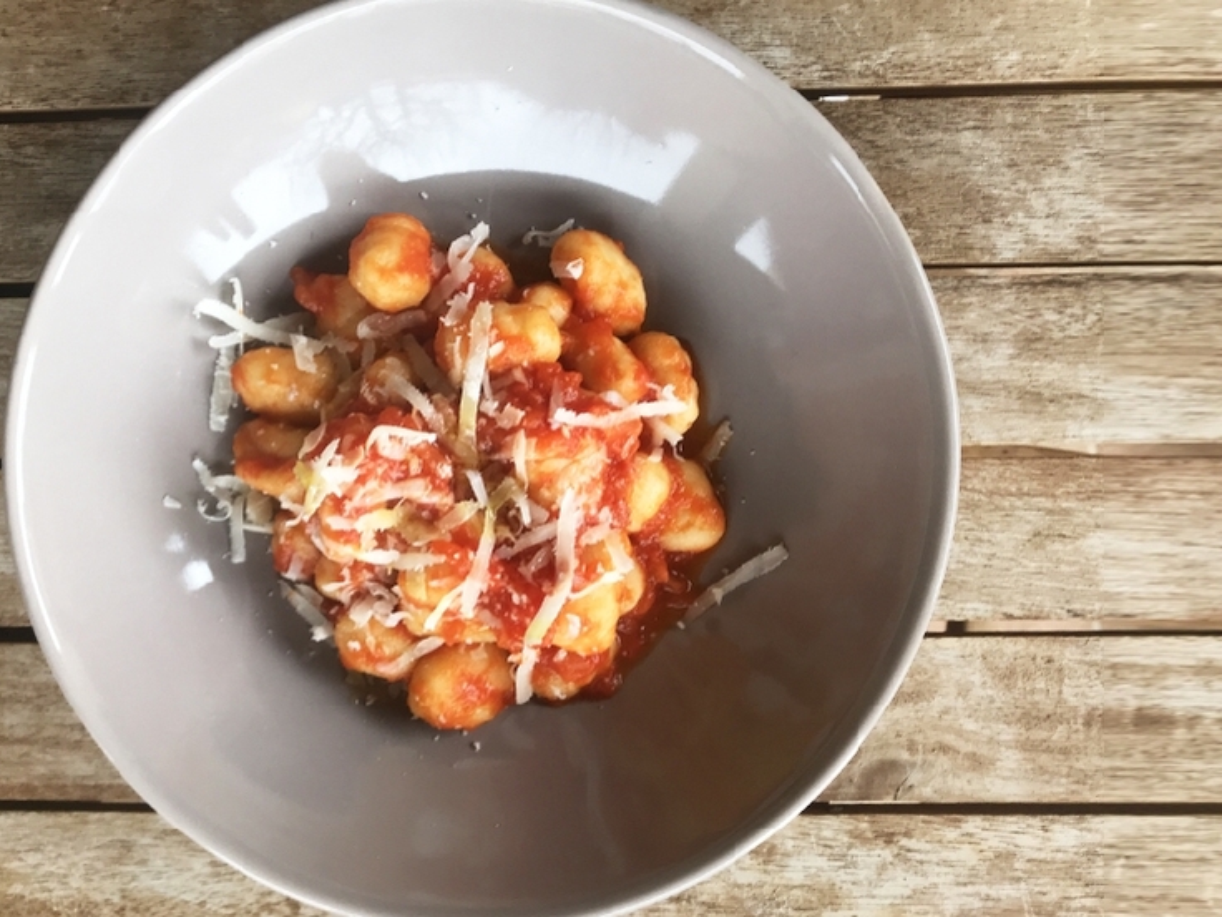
The food portion in bowl at (474, 467) has a width of 134 millimetres.
The longest side of the shredded parmesan at (475, 376) is approximately 36 millimetres.
To grasp the shredded parmesan at (475, 376), the gripper must open about 5 millimetres.
